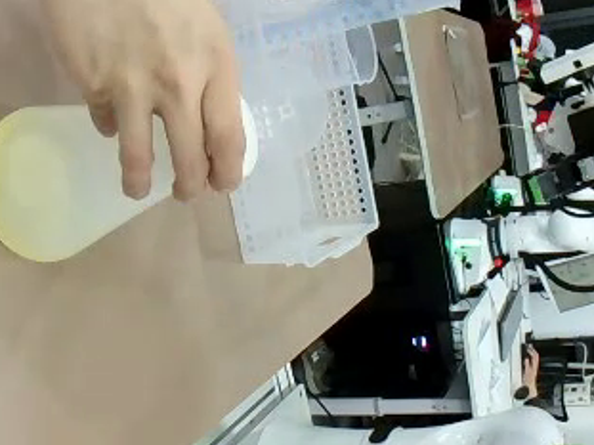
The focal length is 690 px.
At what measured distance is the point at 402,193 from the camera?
6.970 feet

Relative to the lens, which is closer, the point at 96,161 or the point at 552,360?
the point at 96,161

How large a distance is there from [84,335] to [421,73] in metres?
1.47

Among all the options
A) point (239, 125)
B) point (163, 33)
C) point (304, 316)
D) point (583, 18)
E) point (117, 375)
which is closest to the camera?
point (163, 33)

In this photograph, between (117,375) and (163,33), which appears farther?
(117,375)

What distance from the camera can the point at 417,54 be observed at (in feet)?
5.85

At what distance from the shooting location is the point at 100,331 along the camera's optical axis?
1.627ft

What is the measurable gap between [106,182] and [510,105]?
3407 mm

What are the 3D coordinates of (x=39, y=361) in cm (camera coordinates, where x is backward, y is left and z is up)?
(-43.8, 17.5, -9.1)

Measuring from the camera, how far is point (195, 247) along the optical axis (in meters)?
0.62

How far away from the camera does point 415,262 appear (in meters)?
1.93

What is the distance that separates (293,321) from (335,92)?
28.7 cm

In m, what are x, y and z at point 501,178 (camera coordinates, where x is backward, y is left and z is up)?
(-2.597, -0.786, 0.177)

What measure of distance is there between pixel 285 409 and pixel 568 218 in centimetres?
113.9

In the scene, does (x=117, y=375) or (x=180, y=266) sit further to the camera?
(x=180, y=266)

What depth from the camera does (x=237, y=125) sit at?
364 millimetres

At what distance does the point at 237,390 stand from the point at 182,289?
12.2 centimetres

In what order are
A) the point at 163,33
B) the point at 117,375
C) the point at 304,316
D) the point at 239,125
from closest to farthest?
the point at 163,33
the point at 239,125
the point at 117,375
the point at 304,316

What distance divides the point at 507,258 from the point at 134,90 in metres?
1.69

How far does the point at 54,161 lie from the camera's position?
474 mm

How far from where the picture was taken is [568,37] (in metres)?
4.26

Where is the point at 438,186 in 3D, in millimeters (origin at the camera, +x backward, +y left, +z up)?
(-1822, -376, 100)

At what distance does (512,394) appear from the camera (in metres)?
2.23
